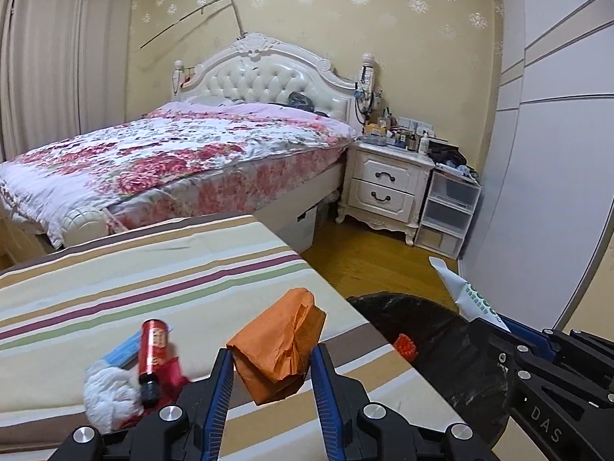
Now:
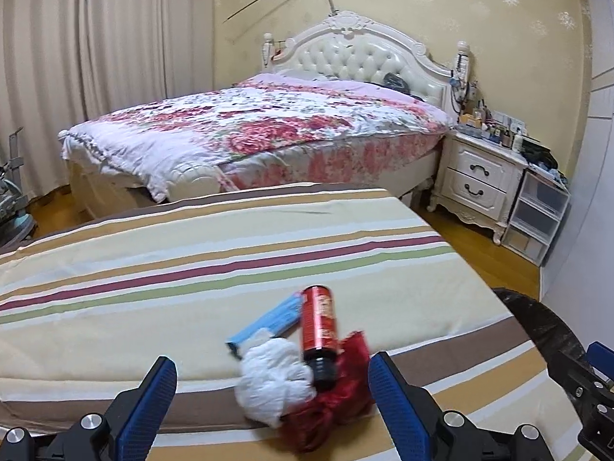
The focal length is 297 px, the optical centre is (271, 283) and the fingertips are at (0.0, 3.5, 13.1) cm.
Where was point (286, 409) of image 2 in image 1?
[114, 423]
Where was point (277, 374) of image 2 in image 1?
[107, 396]
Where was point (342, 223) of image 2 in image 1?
[199, 256]
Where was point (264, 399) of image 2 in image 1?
[98, 416]
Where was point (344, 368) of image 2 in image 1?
[164, 388]
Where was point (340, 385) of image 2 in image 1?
[161, 402]
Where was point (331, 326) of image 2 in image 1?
[161, 353]
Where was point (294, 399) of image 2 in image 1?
[120, 415]
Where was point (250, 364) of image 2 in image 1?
[88, 388]
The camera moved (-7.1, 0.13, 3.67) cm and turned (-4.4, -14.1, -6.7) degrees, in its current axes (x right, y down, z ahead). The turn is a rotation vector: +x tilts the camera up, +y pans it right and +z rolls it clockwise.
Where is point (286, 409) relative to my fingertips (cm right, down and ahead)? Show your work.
Match in image 1: (114, 423)
Lens distortion: too large to triangulate
Estimated depth ≈ 13.8 cm
Right of the camera ≈ 0.7 cm
Down from the camera ≈ 6.3 cm
From the fingertips = (right, down, depth) - fingertips = (0.7, 6.3, 13.8) - (0.0, 3.5, 13.1) = (0.7, 2.8, 0.7) cm
Between the fingers? no
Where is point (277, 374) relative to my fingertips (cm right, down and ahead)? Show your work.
Match in image 1: (107, 396)
Lens distortion: too large to triangulate
Estimated depth ≈ 14.5 cm
Right of the camera ≈ 0.3 cm
Down from the camera ≈ 4.6 cm
From the fingertips = (right, down, depth) - fingertips = (0.3, 4.6, 14.5) - (0.0, 3.5, 13.1) = (0.3, 1.1, 1.4) cm
Between the fingers? maybe
